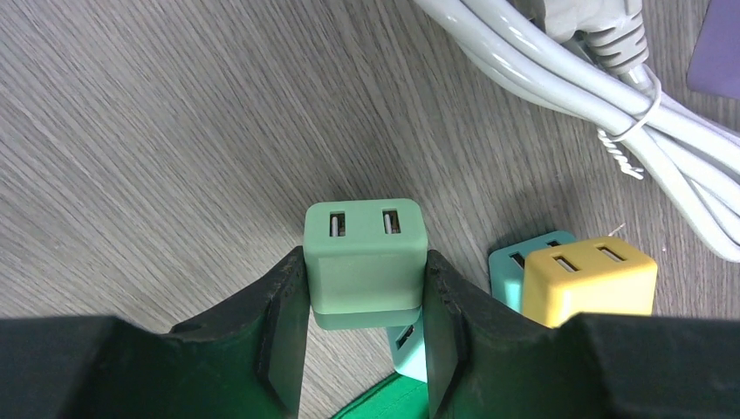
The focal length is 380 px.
Seen from the camera, the teal USB plug seen at (366, 242) lies at a depth of 11.8 centimeters.
The estimated width of the teal USB plug seen at (366, 242) is 3.8 centimeters.
The distance between the lens and the yellow plug seen at (589, 275) is 12.7 centimeters.
The yellow plug seen at (589, 275) and the teal USB plug seen at (366, 242) sit about 7.7 centimeters from each other.
